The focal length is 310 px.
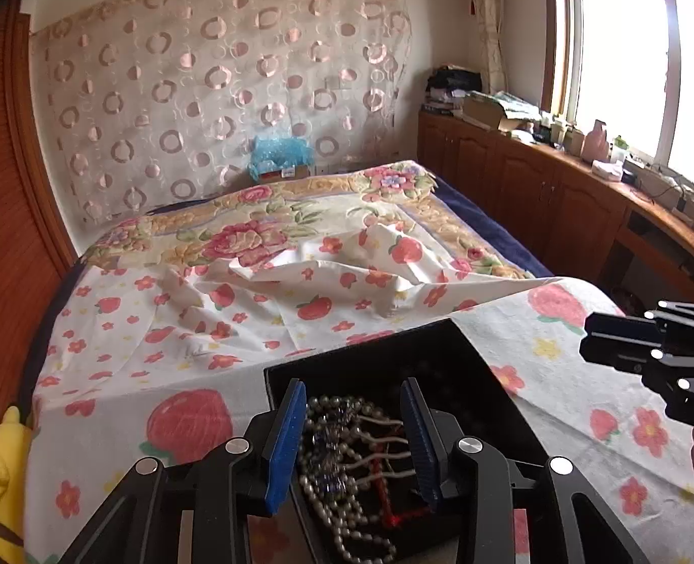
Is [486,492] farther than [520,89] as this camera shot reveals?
No

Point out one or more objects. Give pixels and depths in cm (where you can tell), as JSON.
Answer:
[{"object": "black box", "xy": [486, 370], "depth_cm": 16.7}, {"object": "bed", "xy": [264, 239], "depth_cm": 94.7}, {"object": "window", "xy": [623, 51]}, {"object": "circle-patterned curtain", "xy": [223, 77], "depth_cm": 138.7}]

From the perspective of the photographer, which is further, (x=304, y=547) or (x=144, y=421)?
(x=144, y=421)

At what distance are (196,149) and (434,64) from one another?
1.648 metres

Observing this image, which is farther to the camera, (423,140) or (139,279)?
(423,140)

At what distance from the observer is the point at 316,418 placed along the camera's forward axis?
0.623 ft

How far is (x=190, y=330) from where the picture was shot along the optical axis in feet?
2.028

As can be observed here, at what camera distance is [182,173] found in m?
1.618

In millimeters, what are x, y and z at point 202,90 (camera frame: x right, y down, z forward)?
(-817, -1102, 1382)

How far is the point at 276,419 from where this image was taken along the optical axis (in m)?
0.089

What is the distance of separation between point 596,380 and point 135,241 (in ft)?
4.136

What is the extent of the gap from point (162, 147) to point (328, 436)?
1908 millimetres

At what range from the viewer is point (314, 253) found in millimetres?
841

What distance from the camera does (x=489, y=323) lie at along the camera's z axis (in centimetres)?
27.3

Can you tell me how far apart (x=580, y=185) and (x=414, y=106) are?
50.94 inches

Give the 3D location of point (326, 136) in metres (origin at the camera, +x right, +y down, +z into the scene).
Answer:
(-0.132, -0.929, 1.825)

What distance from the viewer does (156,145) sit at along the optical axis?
1.447m

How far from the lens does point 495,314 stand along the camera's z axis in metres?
0.282
